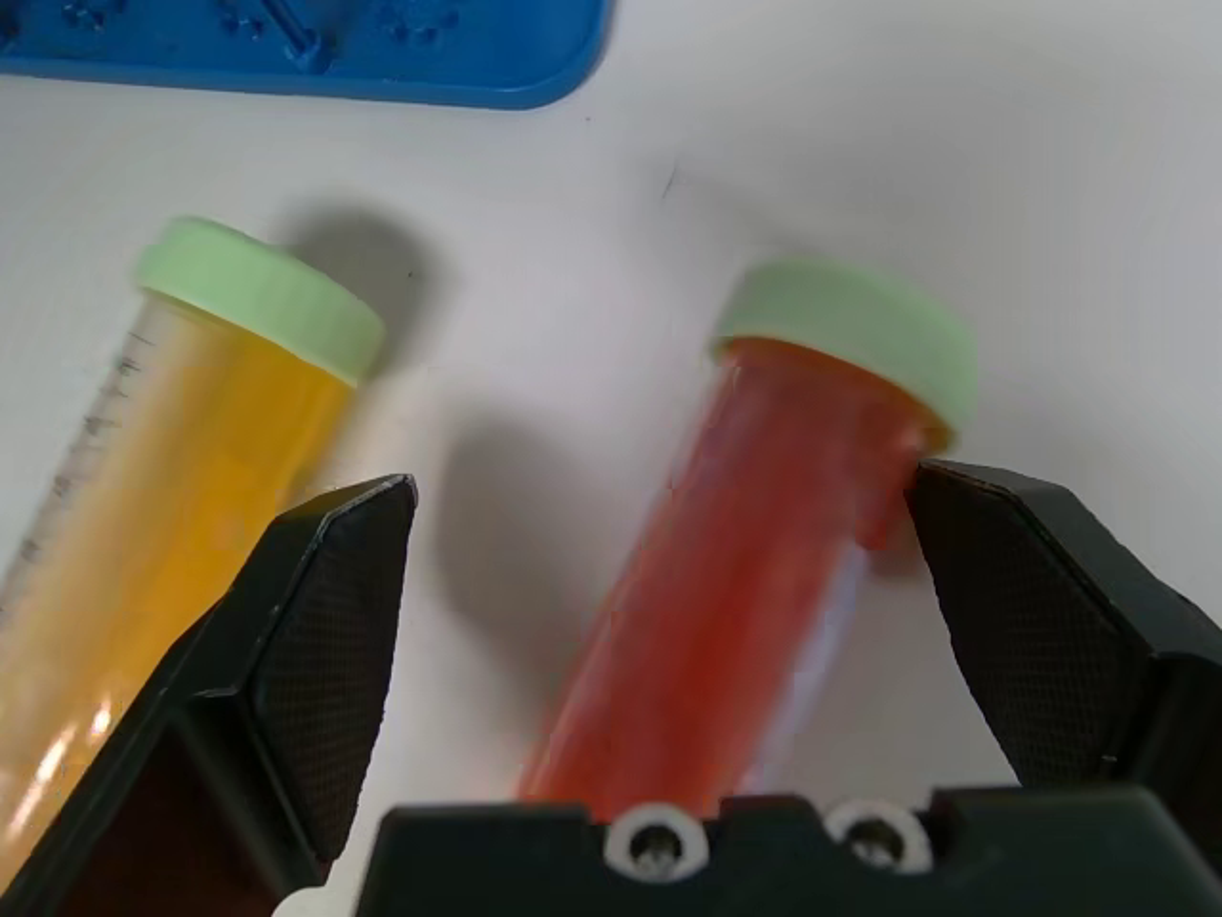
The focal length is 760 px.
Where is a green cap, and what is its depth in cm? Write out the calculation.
Position in the image: (205, 266)
Endpoints: (248, 330), (284, 252)
Apparent size = √((284 − 248)² + (330 − 252)²) = 86 px
Actual size ≈ 1.2 cm
Distance = focal length × actual size ÷ apparent size = 760 × 1.2 ÷ 86 = 10.6 cm
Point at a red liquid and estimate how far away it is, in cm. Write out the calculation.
Position in the image: (795, 476)
Endpoints: (634, 554), (807, 640)
Apparent size = √((807 − 634)² + (640 − 554)²) = 193 px
Actual size ≈ 2.5 cm
Distance = focal length × actual size ÷ apparent size = 760 × 2.5 ÷ 193 = 9.8 cm
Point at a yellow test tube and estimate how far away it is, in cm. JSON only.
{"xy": [249, 352], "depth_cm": 10.8}
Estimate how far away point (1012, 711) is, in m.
0.078
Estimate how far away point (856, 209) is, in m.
0.120
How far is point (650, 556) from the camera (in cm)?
10.0
